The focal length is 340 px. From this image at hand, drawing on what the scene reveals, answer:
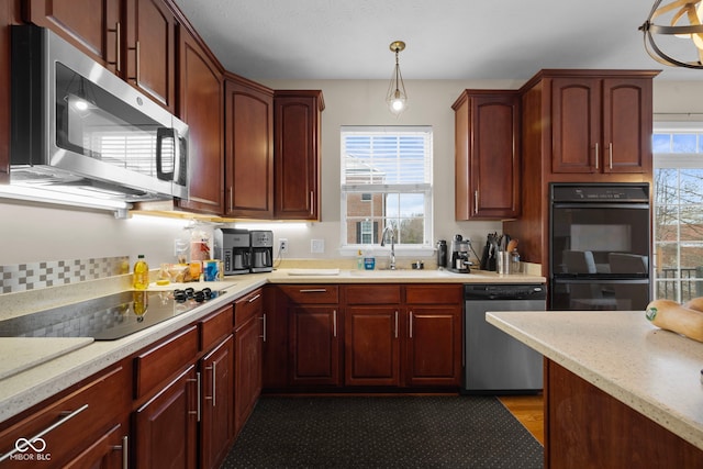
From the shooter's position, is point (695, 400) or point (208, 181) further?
point (208, 181)

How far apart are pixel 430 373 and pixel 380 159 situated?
190 centimetres

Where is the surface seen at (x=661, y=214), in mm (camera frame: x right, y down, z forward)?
(2863, -182, 3178)

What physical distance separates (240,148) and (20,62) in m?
1.58

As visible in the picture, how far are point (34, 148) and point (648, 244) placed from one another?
342 centimetres

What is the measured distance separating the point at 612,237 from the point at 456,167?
131 cm

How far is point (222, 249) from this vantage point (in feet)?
8.36

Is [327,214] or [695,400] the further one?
[327,214]

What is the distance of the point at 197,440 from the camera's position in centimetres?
145

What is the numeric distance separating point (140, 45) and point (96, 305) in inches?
46.0

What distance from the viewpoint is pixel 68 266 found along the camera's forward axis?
1593 mm

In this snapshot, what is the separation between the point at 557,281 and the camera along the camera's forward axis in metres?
2.51

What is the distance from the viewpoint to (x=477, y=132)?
284 cm

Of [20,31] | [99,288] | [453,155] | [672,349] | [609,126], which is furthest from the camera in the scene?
[453,155]

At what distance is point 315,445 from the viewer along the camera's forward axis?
6.40 feet

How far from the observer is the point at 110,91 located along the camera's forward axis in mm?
1274

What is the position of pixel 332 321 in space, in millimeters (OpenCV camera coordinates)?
(-141, 635, 2520)

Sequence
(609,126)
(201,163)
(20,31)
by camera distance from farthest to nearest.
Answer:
(609,126) → (201,163) → (20,31)

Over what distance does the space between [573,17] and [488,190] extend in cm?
127

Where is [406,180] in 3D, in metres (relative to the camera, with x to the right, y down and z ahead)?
(0.53, -0.51, 3.27)

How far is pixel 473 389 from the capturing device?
8.21 feet

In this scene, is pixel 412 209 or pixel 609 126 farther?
pixel 412 209

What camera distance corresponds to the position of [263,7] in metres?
2.19
